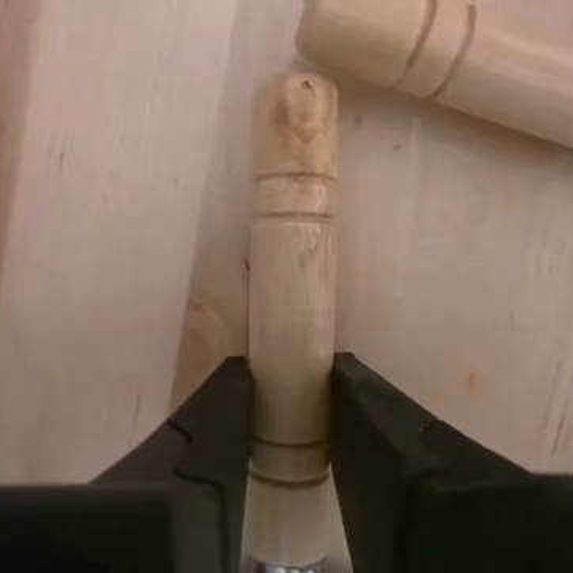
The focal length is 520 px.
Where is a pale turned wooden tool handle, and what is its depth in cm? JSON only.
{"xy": [292, 271], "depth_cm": 9.4}
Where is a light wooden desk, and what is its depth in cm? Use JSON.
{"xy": [83, 191], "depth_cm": 10.9}
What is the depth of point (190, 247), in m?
0.109
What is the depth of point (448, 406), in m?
0.108
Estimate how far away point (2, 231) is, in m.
0.111
